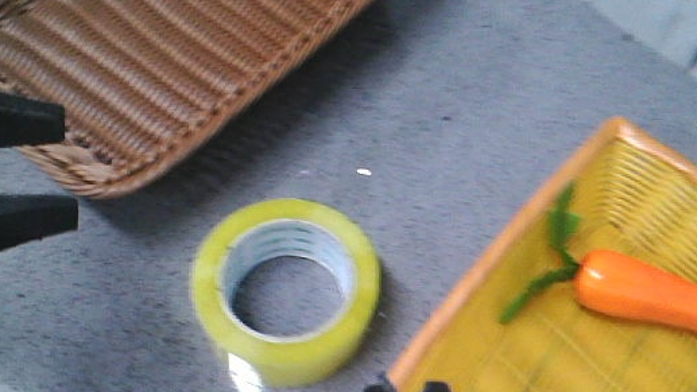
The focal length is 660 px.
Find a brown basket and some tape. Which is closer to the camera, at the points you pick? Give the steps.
Brown basket: pixel (155, 41), depth ≈ 49.9 cm
Tape: pixel (263, 232), depth ≈ 41.4 cm
Depths: 41.4 < 49.9
Answer: tape
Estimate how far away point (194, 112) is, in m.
0.475
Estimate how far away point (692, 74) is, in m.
0.570
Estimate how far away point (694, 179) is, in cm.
44.0
